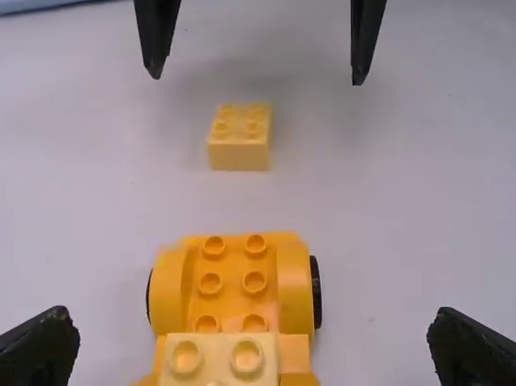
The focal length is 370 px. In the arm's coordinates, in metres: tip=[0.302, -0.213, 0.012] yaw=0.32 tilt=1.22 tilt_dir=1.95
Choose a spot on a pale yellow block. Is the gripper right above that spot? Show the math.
Pale yellow block: at (215, 366)
Spot straight below the gripper: (258, 347)
Offset right in the image ≈ -0.012 m
Offset up in the image ≈ -0.005 m
Image right, in the arm's axes = (cos(yaw), sin(yaw)) = (cos(0.32), sin(0.32)) = (0.949, 0.315)
Image up, in the arm's axes = (-sin(yaw), cos(yaw)) = (-0.315, 0.949)
Move = offset right × image right + offset up × image up = -0.012 × (0.949, 0.315) + (-0.005) × (-0.315, 0.949) = (-0.010, -0.009) m
Target = tip + move = (0.302, -0.213) + (-0.010, -0.009) = (0.292, -0.222) m
Distance to move = √((-0.010)² + (-0.009)²) = 0.013 m
Lined up (within 0.02 m)? 0.013 < 0.02, so yes
